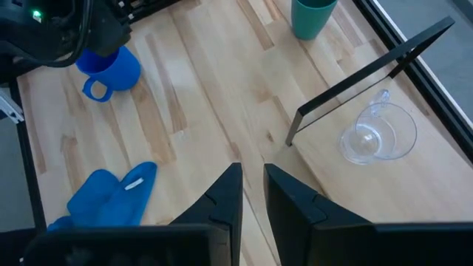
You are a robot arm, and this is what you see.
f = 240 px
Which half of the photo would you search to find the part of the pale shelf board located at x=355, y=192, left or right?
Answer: right
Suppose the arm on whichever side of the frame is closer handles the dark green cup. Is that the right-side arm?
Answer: yes
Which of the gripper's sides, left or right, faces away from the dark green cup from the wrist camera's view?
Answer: left
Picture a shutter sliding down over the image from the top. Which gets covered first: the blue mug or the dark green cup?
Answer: the dark green cup
